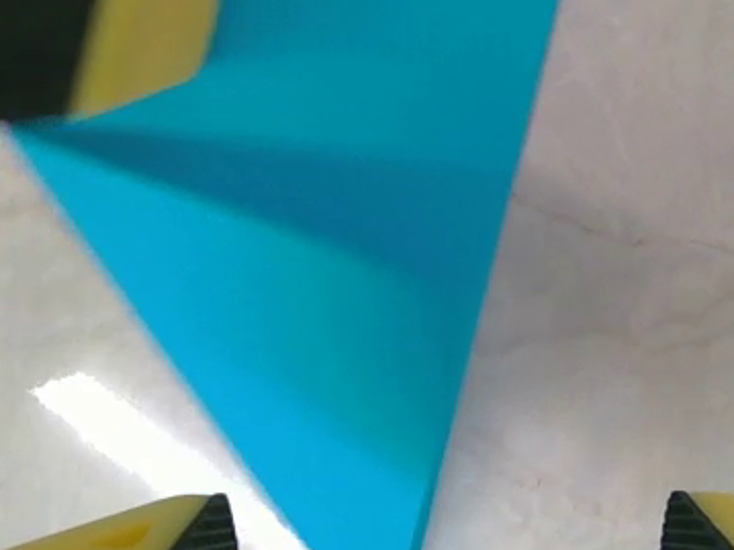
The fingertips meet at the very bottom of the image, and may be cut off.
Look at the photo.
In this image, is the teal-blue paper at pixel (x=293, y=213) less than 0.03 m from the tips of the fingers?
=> no
